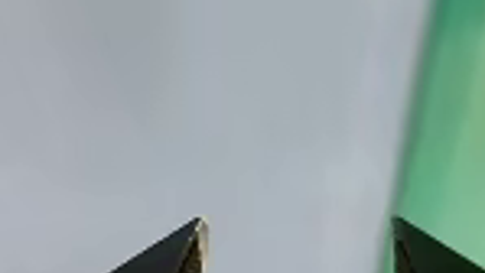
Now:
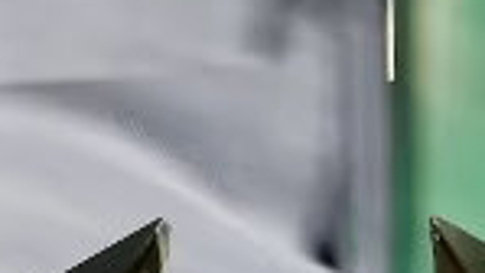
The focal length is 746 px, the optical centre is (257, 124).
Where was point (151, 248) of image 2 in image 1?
on the gripper
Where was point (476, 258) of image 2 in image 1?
on the gripper
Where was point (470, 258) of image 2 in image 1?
on the gripper
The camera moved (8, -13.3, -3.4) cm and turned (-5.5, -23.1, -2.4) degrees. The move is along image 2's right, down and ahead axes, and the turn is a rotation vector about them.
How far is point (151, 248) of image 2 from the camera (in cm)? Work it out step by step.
In image 1: it moves with the camera, so can't triangulate
Estimated depth ≈ 15.4 cm
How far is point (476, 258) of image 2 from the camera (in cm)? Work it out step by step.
In image 1: it moves with the camera, so can't triangulate
Estimated depth ≈ 14.0 cm
